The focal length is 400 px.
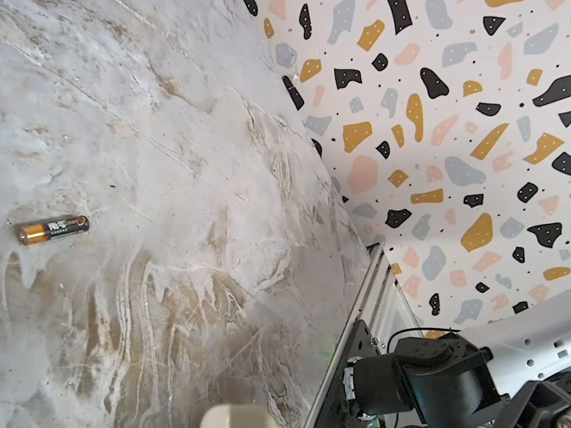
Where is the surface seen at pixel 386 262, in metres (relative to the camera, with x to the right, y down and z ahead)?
(0.180, 0.089, 0.731)

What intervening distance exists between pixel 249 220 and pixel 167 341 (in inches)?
6.81

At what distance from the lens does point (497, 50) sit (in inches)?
24.06

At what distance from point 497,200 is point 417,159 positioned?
13.7cm

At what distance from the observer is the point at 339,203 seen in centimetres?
64.7

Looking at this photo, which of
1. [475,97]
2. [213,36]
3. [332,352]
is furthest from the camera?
[475,97]

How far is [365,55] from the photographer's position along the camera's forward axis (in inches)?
26.01

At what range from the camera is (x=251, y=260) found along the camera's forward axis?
402 mm

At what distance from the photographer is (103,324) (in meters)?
0.24

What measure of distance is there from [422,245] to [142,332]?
0.57 meters

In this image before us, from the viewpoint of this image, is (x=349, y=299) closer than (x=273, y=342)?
No

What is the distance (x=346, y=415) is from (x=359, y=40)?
0.51 metres

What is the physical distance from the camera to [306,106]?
71.0 cm

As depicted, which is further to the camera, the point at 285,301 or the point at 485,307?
the point at 485,307

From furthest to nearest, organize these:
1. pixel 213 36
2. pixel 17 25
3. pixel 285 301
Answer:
pixel 213 36
pixel 285 301
pixel 17 25

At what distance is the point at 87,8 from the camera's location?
0.35 metres

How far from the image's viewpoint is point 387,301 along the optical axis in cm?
66.7

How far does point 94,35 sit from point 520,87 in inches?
21.91

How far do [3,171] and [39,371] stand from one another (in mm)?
115

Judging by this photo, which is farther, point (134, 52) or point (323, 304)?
point (323, 304)

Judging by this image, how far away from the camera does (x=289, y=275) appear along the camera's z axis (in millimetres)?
451

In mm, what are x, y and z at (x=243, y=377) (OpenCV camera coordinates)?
(-37, 135, 330)

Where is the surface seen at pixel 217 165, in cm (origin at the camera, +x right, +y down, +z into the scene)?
(-7.1, -4.3, 41.5)
